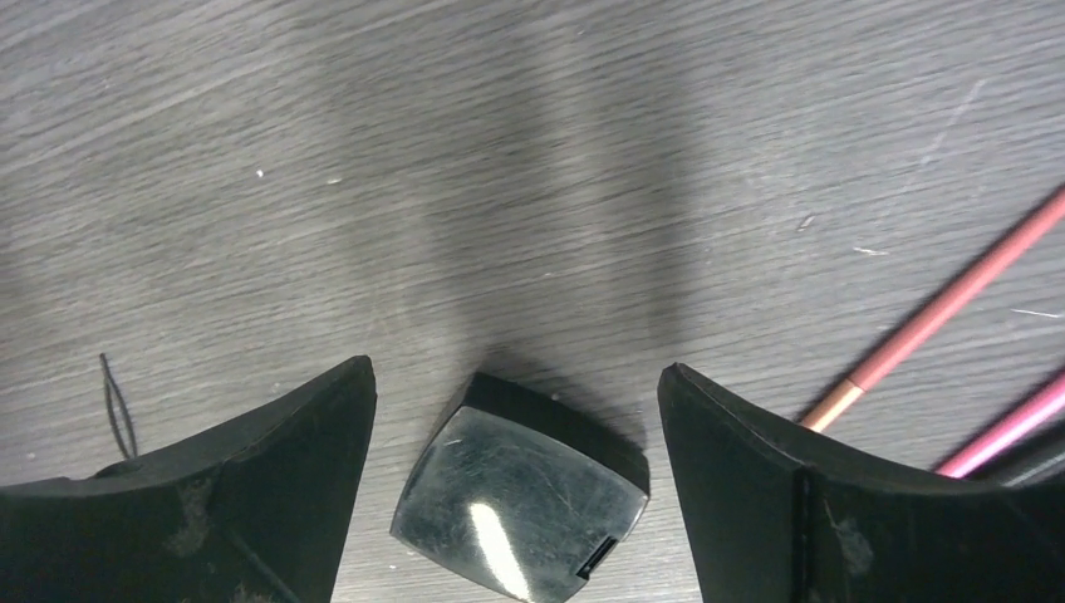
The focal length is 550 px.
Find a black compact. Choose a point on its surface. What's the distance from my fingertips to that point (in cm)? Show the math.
Where the fingertips would meet: pixel (514, 374), depth: about 14.9 cm
Black compact: pixel (521, 503), depth: about 16.1 cm
Forward = object depth - fingertip depth = 16.1 - 14.9 = 1.2 cm
Right of the fingertips: about 0.2 cm
Down from the fingertips: about 4.0 cm
Total distance = sqrt(forward^2 + right^2 + down^2) = sqrt(1.2^2 + 0.2^2 + 4.0^2) = 4.2 cm
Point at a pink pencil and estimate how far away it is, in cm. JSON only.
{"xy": [1005, 427], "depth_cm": 15.1}
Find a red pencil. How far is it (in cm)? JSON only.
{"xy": [943, 308], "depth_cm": 14.0}
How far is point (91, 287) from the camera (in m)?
0.17
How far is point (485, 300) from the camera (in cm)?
15.8
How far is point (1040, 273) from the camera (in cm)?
13.6
